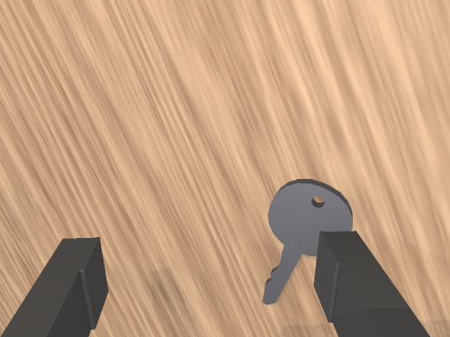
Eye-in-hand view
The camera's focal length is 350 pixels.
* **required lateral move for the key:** right
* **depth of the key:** 11.2 centimeters
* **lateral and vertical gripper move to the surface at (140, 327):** left 3.3 centimeters / down 7.2 centimeters
